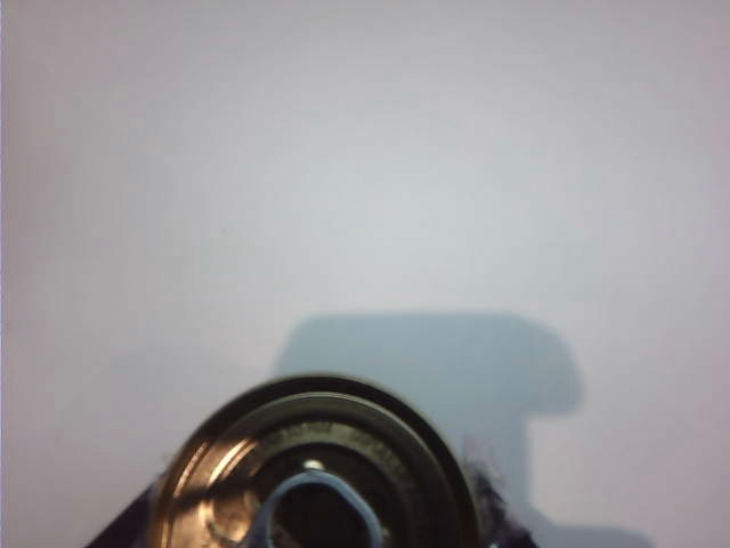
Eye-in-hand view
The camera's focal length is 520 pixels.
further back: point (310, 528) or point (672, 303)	point (672, 303)
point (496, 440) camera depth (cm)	14
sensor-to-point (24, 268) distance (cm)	17
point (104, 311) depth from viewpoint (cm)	16
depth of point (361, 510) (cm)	9
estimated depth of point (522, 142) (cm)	17
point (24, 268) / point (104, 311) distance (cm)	3
